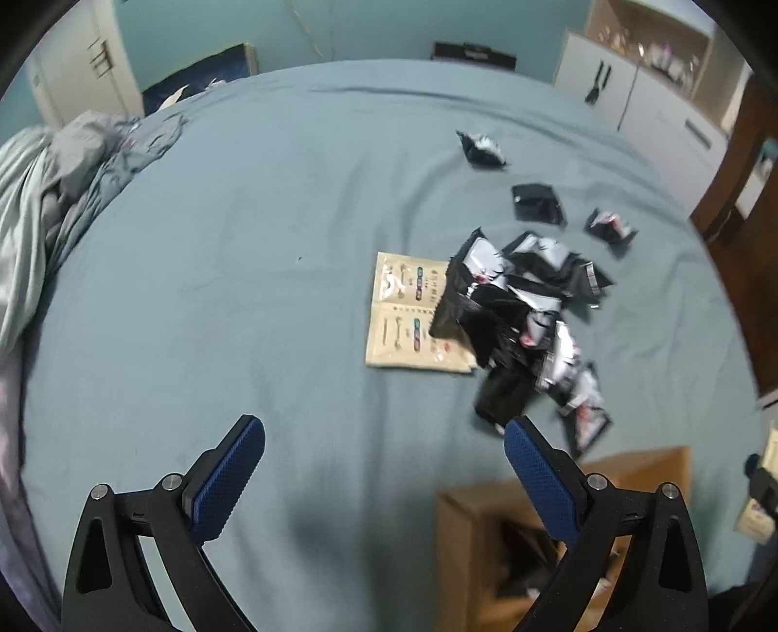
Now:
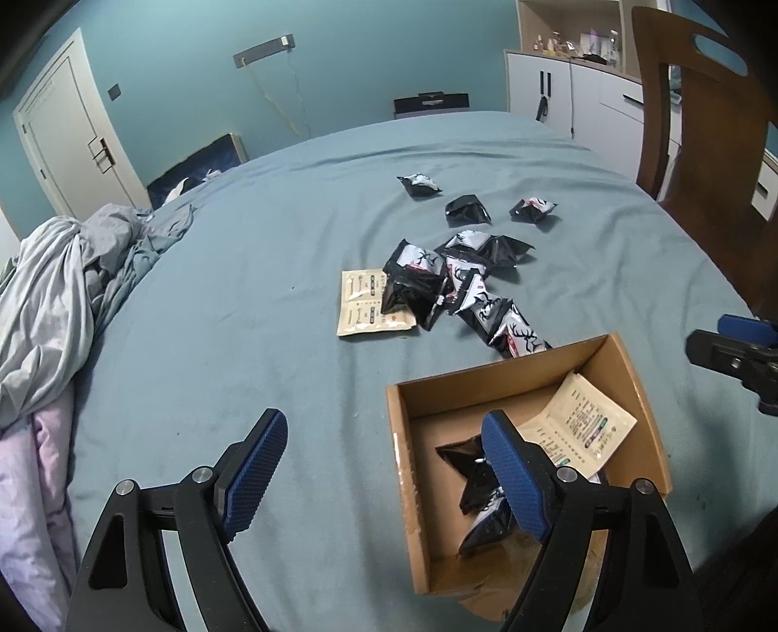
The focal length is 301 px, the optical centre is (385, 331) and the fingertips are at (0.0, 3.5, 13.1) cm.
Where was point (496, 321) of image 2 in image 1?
[574, 387]
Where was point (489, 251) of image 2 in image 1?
[571, 277]
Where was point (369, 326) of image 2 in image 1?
[413, 355]
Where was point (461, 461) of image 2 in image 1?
[507, 560]
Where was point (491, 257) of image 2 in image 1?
[570, 284]
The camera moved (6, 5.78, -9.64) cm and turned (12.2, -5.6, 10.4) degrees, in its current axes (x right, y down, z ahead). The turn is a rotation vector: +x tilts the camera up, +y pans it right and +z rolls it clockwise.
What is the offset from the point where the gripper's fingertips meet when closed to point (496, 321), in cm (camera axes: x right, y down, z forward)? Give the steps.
Same point in image 1: (574, 387)
Lens distortion: too large to triangulate
Depth ≈ 25.5 cm
Right of the camera ≈ 9.9 cm
Down from the camera ≈ -0.9 cm
Offset = (right, down, depth) - fingertips = (9.9, -0.9, 25.5) - (0.0, 3.5, 13.1) = (9.9, -4.4, 12.4) cm
Between the fingers? no
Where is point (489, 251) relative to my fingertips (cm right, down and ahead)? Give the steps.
Same point in image 1: (571, 277)
Lens distortion: too large to triangulate
Depth ≈ 31.1 cm
Right of the camera ≈ 11.5 cm
Down from the camera ≈ -8.9 cm
Offset = (right, down, depth) - fingertips = (11.5, -8.9, 31.1) - (0.0, 3.5, 13.1) = (11.5, -12.4, 18.0) cm
Between the fingers? no
